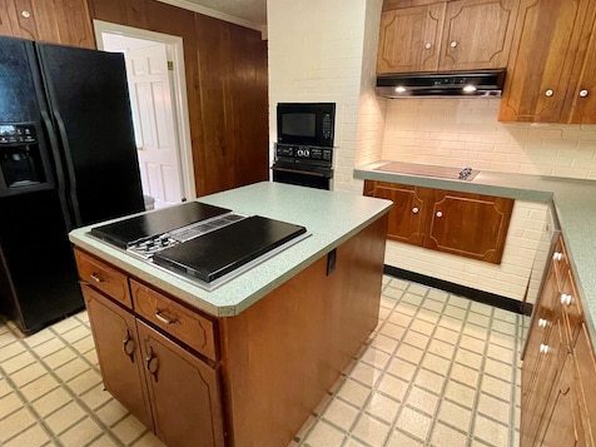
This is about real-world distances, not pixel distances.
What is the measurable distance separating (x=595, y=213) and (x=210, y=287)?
1888mm

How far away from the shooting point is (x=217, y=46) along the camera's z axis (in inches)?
151

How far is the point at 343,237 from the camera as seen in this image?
1322 mm

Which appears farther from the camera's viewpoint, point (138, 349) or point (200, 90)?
point (200, 90)

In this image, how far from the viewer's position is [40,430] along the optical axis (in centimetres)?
152

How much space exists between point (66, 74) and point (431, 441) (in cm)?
279

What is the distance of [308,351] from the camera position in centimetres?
137

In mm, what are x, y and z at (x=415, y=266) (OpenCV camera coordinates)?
(998, 360, 2781)

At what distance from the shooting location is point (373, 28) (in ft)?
8.60

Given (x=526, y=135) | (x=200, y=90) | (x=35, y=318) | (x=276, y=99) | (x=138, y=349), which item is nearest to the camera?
(x=138, y=349)

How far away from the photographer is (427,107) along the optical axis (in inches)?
113

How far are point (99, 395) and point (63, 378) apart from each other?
10.8 inches

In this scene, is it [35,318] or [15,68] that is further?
[35,318]

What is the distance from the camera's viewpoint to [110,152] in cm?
226

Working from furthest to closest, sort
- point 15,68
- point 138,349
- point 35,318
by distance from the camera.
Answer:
point 35,318
point 15,68
point 138,349

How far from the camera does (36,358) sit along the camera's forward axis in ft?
6.38

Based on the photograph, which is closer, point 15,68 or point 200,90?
point 15,68

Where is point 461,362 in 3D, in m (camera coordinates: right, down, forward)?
(0.98, 0.83, 1.95)

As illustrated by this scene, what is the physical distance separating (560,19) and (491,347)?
2147mm

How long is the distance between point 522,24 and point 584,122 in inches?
30.3

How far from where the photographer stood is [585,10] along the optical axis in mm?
1999

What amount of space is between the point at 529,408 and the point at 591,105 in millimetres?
1928

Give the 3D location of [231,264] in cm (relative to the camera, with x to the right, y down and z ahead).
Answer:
(-20, 12, 99)
